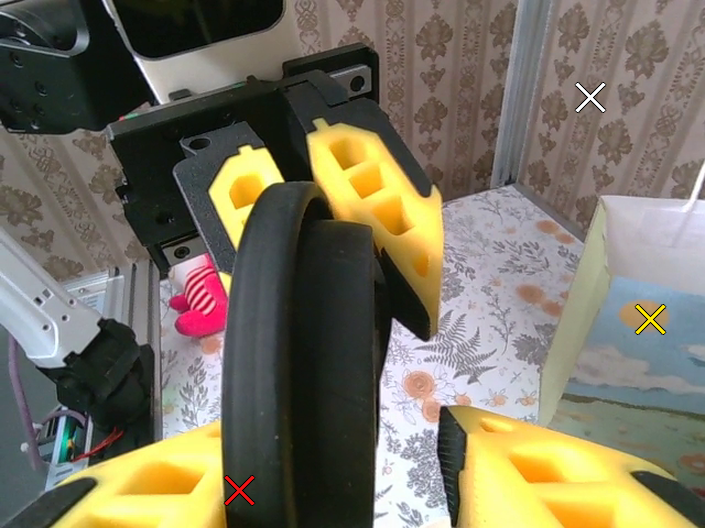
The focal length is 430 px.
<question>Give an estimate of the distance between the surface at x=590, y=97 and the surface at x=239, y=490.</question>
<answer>805 mm</answer>
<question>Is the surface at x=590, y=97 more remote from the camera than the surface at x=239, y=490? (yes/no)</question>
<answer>yes</answer>
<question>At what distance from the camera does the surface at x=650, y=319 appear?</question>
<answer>307 mm</answer>
